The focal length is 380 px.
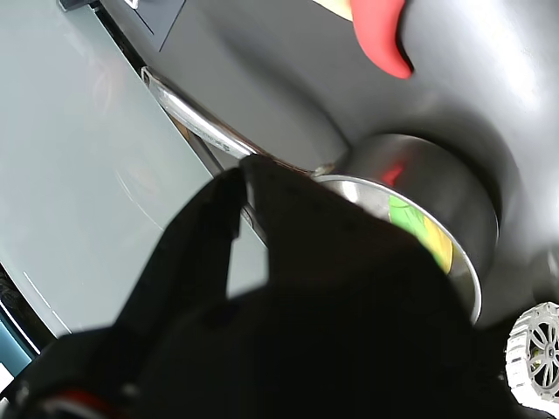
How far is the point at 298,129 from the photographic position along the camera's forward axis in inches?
17.24

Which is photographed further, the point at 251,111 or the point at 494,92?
the point at 251,111

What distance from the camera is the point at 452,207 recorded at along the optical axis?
0.842 ft

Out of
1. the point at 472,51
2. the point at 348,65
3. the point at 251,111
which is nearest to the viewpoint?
the point at 472,51

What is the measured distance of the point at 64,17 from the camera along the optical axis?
0.504 metres

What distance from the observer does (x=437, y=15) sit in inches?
9.26

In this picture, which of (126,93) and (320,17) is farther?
(126,93)

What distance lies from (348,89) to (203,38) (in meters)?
0.209

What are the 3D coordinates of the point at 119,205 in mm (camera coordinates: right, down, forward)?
(-240, -10, 563)

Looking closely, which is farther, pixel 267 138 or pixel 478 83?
pixel 267 138

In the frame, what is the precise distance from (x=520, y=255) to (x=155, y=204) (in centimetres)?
53.2

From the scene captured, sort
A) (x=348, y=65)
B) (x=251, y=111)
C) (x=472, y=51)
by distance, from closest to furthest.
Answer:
(x=472, y=51), (x=348, y=65), (x=251, y=111)

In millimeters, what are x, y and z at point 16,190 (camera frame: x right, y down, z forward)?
(-392, -33, 466)

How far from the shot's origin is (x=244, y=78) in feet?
1.431

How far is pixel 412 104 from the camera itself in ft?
1.018

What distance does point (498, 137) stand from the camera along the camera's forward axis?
0.267 metres

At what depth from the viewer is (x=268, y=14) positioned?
13.61 inches

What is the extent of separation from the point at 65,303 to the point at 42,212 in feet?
0.480

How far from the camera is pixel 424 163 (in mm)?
282

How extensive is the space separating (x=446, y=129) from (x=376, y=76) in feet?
0.266

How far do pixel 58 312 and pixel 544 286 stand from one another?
0.663m

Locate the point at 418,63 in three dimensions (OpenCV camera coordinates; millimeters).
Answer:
(125, -126, 278)

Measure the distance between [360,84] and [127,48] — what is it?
0.421 m
